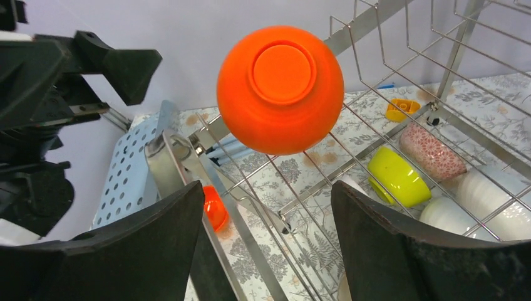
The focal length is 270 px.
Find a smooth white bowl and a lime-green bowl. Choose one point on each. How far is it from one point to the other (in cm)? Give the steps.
Smooth white bowl: at (481, 197), depth ~ 35.5 cm
Lime-green bowl: at (391, 169), depth ~ 41.3 cm
Gap in the image plane ~ 10.0 cm
Depth gap = 41.3 - 35.5 = 5.8 cm
Distance = sqrt(gap in the image plane**2 + depth gap**2) = sqrt(10.0**2 + 5.8**2) = 11.6 cm
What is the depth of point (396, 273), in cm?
7.4
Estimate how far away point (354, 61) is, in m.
0.586
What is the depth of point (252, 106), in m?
0.200
